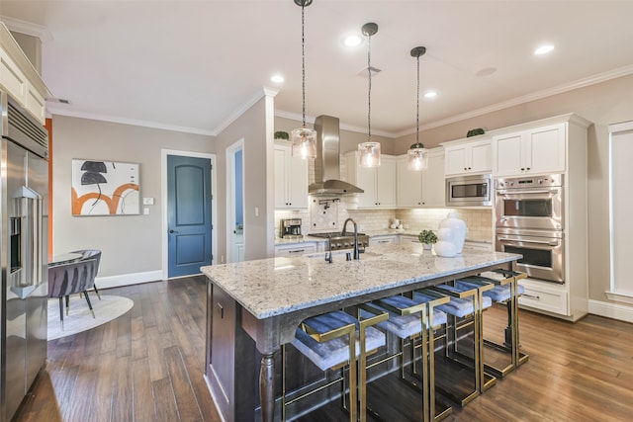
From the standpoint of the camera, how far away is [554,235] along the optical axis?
10.8 feet

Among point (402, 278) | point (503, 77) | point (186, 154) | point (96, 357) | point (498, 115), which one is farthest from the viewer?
point (186, 154)

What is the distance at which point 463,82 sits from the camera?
349 centimetres

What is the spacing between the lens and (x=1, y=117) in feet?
5.10

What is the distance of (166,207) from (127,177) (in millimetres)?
763

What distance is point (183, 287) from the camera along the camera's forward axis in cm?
474

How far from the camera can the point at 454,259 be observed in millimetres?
2361

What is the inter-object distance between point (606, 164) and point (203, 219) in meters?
5.99

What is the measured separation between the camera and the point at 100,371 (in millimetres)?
2363

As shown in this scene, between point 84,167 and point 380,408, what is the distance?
513 centimetres

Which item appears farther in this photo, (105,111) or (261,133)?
(105,111)

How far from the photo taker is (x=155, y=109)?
4305 mm

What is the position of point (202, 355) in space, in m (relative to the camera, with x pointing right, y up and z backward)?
(-1.02, -1.29, -2.60)

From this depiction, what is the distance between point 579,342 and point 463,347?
3.82 feet

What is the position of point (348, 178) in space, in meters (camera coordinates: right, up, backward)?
(0.58, 0.58, -5.19)

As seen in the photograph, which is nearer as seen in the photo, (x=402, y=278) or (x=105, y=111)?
(x=402, y=278)

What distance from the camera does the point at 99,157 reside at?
15.1 feet

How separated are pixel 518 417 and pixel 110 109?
570 centimetres

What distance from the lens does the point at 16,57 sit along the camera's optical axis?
1846mm

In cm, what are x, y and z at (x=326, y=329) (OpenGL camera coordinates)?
(5, -58, -142)

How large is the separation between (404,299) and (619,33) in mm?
3030

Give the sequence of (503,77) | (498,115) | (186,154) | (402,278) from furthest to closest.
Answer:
(186,154)
(498,115)
(503,77)
(402,278)

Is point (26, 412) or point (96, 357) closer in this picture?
point (26, 412)
